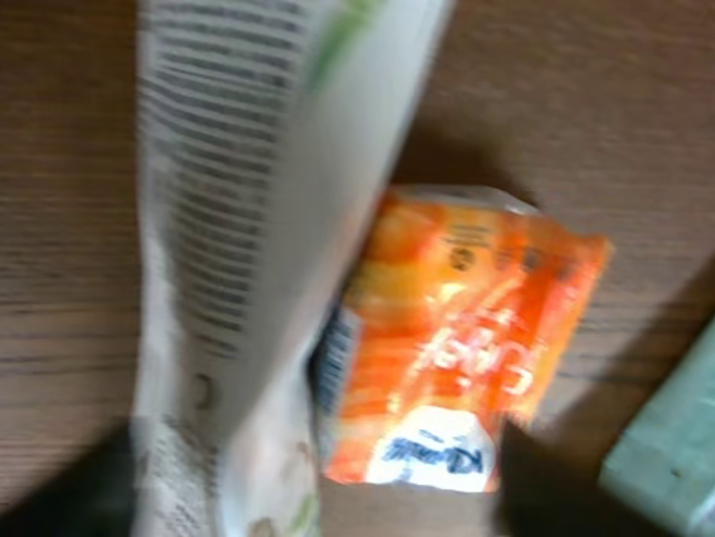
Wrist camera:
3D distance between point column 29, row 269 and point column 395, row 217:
9.1 centimetres
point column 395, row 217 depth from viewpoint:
8.9 centimetres
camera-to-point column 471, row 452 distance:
11.5 centimetres
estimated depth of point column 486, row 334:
10.1 centimetres
